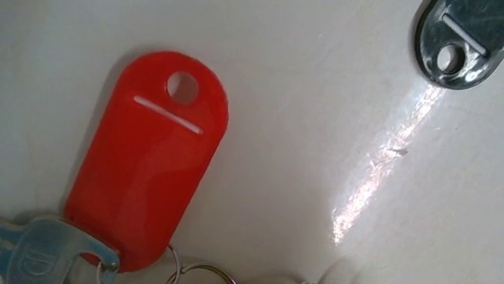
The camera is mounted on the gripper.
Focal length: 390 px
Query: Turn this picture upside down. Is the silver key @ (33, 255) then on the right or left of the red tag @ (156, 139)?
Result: right
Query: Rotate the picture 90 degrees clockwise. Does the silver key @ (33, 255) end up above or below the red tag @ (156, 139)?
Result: above
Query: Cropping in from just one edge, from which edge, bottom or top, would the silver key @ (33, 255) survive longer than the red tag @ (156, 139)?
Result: top
